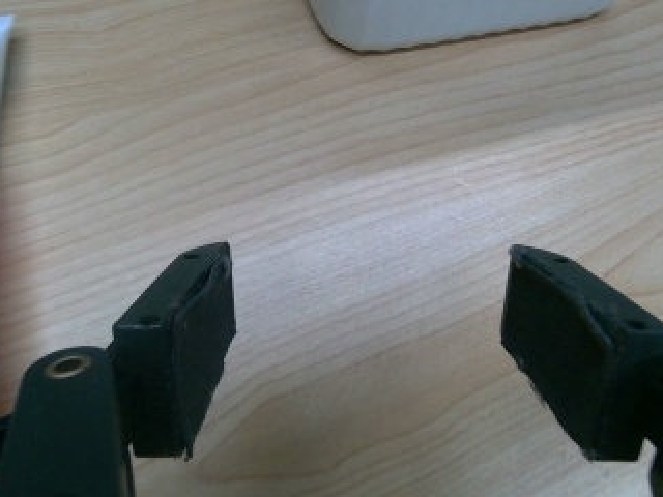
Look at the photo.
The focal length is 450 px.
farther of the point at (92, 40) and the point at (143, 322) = the point at (92, 40)
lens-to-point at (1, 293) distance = 13 centimeters
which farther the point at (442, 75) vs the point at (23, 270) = the point at (442, 75)
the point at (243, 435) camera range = 12 centimeters
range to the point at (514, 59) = 19 centimeters
